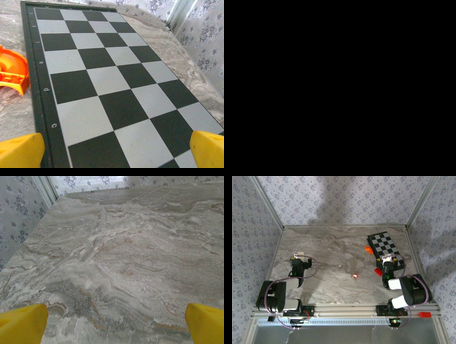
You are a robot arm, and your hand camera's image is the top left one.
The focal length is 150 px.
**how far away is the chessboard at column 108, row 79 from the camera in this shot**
The z-distance from the camera to the chessboard at column 108, row 79 is 0.170 m.

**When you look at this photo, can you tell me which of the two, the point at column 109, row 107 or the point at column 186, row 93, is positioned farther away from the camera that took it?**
Of the point at column 109, row 107 and the point at column 186, row 93, the camera is farther from the point at column 186, row 93.

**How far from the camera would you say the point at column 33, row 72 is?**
From the viewpoint of this photo, the point at column 33, row 72 is 0.153 m away.

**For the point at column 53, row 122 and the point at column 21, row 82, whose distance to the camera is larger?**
In this photo, of the point at column 53, row 122 and the point at column 21, row 82, the more distant one is the point at column 21, row 82.

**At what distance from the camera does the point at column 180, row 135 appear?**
The image puts the point at column 180, row 135 at a depth of 0.141 m.

